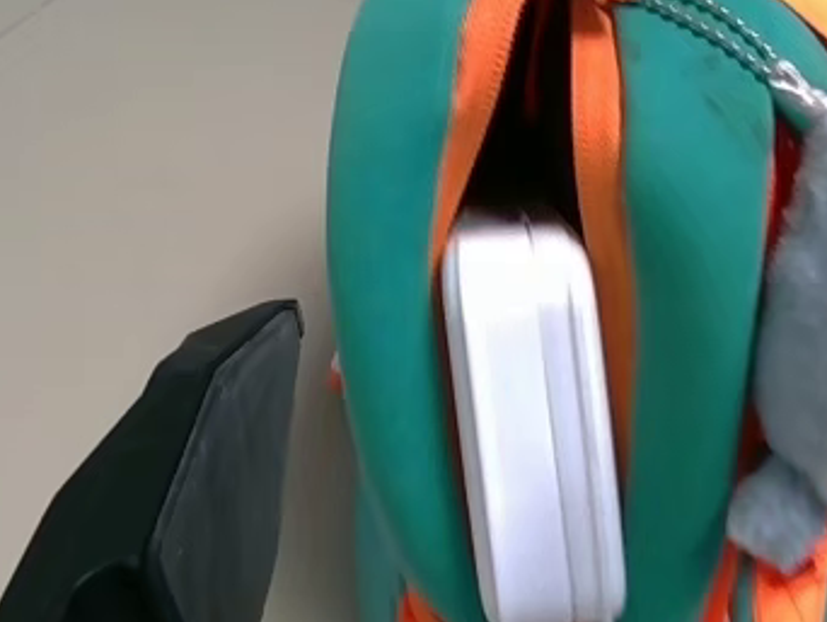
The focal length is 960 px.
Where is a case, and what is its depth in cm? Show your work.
Location: (530, 415)
Endpoints: (460, 435), (611, 417)
Span in the image = sqrt((611 - 460)^2 + (435 - 417)^2) = 152 px
Real span: about 2.9 cm
Distance from the camera = focal length * real span / span in the image = 960 * 2.9 / 152 = 18.3 cm
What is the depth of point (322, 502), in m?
0.375
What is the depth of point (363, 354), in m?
0.190
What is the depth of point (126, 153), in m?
0.523
